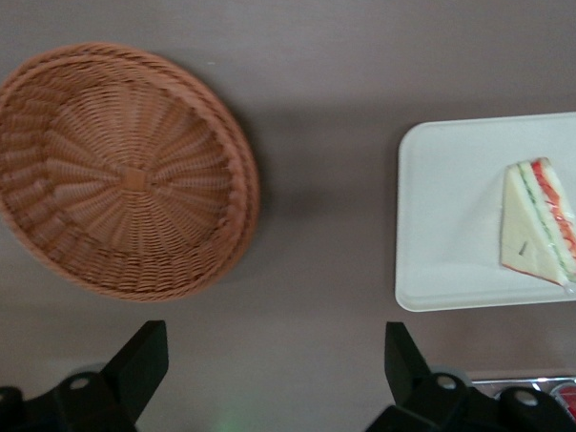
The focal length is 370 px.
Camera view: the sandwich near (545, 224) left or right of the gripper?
From what I can see, right.
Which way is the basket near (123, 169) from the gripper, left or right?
Left, that's it.
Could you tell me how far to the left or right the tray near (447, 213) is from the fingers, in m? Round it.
0.19 meters to the right, approximately.
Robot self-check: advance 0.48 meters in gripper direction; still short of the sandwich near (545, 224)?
No.
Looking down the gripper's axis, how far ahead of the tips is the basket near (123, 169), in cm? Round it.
About 28 centimeters along the axis.
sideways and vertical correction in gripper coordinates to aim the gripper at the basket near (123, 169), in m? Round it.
Move the gripper 0.20 meters to the left and 0.05 meters up.
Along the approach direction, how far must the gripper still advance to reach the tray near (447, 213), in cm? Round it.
Around 31 centimeters forward.
